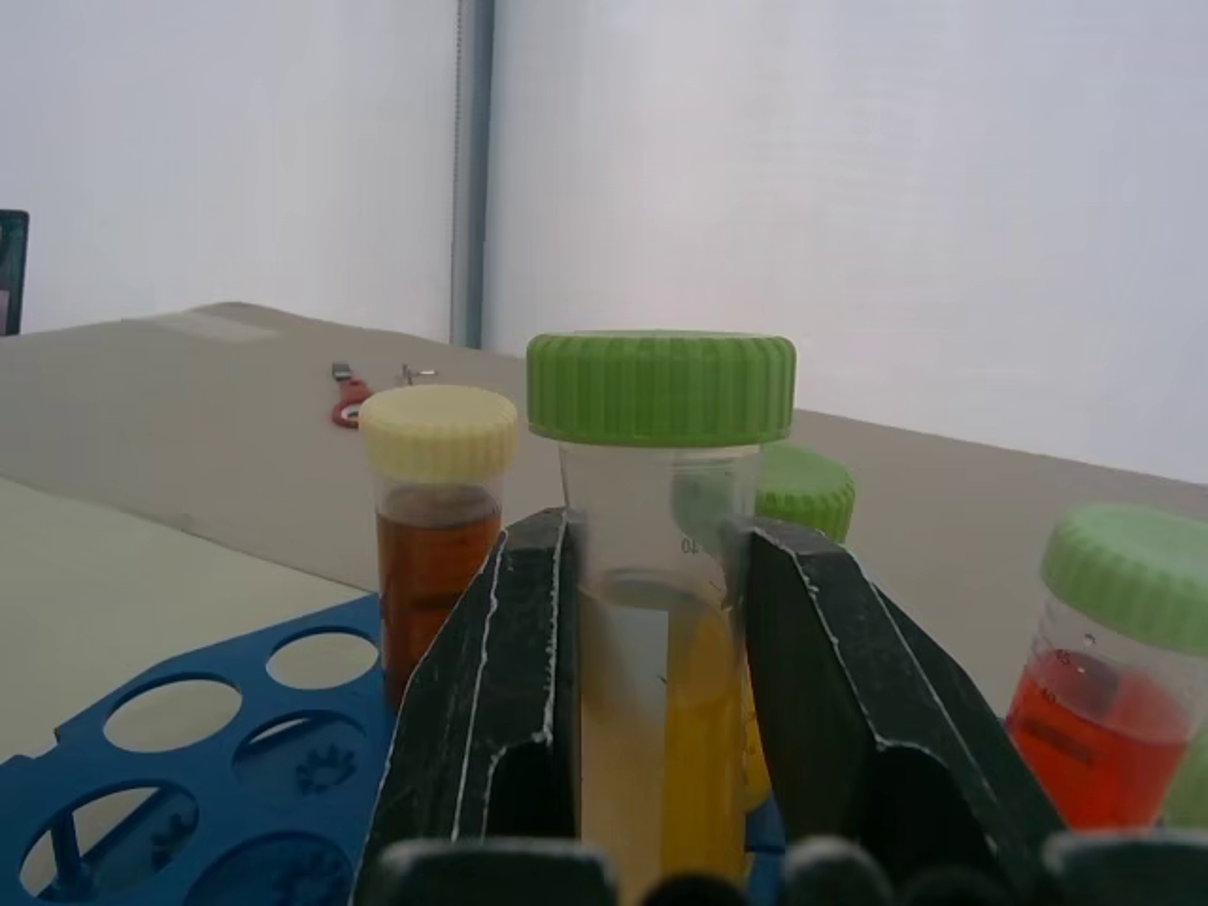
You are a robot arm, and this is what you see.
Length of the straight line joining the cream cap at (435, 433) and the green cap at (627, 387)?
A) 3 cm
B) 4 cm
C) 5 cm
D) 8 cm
D
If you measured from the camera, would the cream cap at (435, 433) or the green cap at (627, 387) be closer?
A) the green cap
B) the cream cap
A
